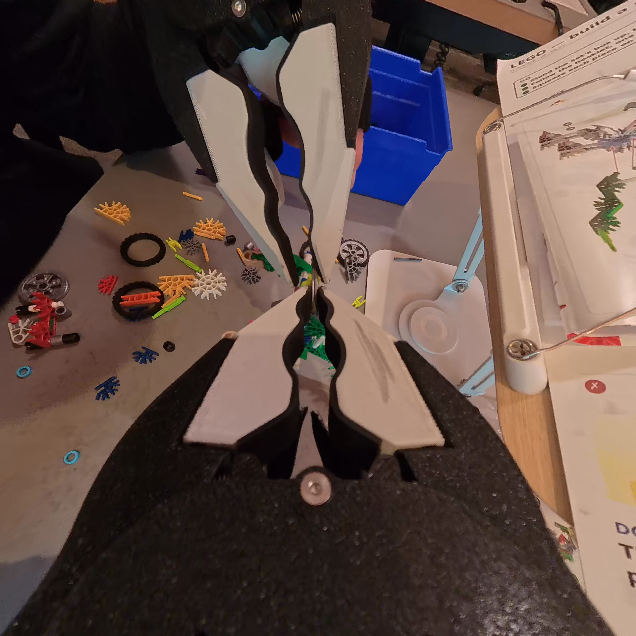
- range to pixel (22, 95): 0.265m
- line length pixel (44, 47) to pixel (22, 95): 0.061m
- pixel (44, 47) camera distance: 0.238m
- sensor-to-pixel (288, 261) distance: 0.142m
